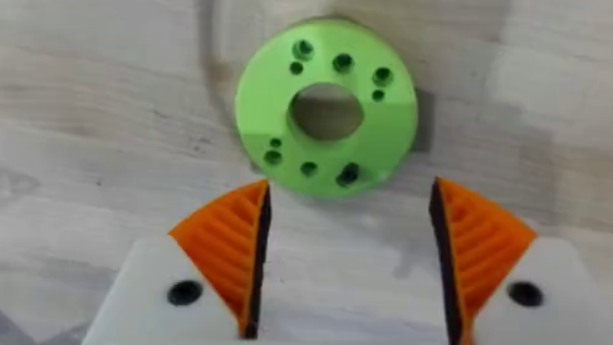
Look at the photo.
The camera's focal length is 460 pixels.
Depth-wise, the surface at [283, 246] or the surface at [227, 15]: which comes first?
the surface at [227, 15]
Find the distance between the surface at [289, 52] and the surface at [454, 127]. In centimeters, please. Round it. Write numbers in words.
nine centimetres
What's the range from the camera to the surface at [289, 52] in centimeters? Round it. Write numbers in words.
twenty-one centimetres
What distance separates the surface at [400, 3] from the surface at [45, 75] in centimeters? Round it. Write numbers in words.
nineteen centimetres
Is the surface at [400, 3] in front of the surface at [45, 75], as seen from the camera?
yes
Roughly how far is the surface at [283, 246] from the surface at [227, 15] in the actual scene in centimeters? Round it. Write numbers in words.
fourteen centimetres
